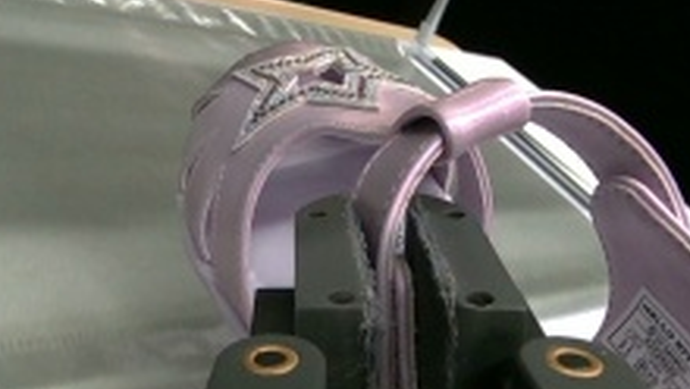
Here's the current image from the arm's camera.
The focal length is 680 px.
Q: How far back is point x=14, y=136 relative to point x=239, y=371, as seen by the camera? [centimetres]
A: 17.7 cm farther.
Q: From where the camera is, is point x=290, y=32 the more distant one compared to point x=76, y=305? Yes or no?
A: Yes
Q: Find the distance between point x=95, y=265 and the camera. [centimetres]
A: Close to 21.1 cm.
Q: How far apart, point to point, are point x=239, y=371 and point x=61, y=142? [centimetres]
A: I'd say 21.3 cm.
Q: i need the depth for point x=61, y=142
[centimetres]
A: Somewhere near 25.3 cm.
Q: how far away is point x=142, y=368 from the camera in this shot
[centimetres]
A: I'd say 18.2 cm.
